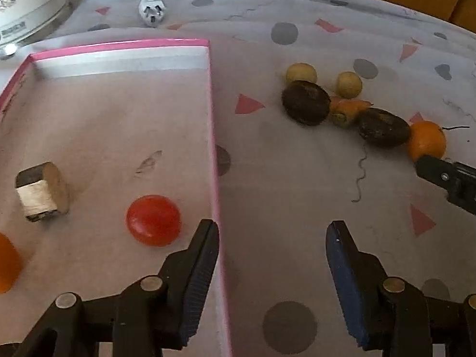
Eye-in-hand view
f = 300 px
[request] With two side-by-side cameras at this spot, which would have the smaller pixel offset between views: the red tomato located at <151, 216> or the orange fruit located at <427, 137>?
[reply] the orange fruit
[request] Which side of the orange fruit located at <427, 137>, right or left in the image, would need padding to protect it from a sideways knock against the red tomato located at <151, 216>?
[reply] left
[request] Compared with the spot now at the image centre, does the red tomato located at <151, 216> slip out of the picture earlier or later when the camera turns left?
[reply] later
[request] Pulling the orange fruit located at <427, 137> toward the side edge of the photo it's farthest from: left or right?
[reply] left
